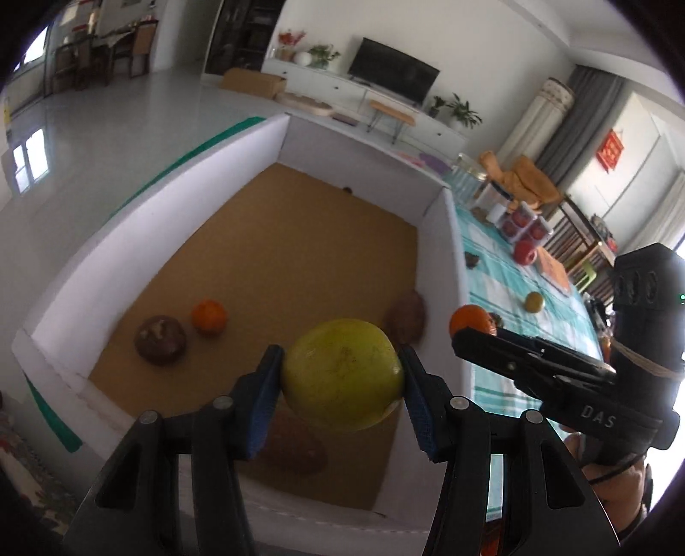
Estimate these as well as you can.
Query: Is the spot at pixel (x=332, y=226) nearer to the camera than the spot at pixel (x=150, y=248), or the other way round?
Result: The spot at pixel (x=150, y=248)
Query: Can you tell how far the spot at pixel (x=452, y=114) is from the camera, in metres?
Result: 2.256 m
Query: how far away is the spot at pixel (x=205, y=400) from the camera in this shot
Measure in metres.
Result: 0.189 m
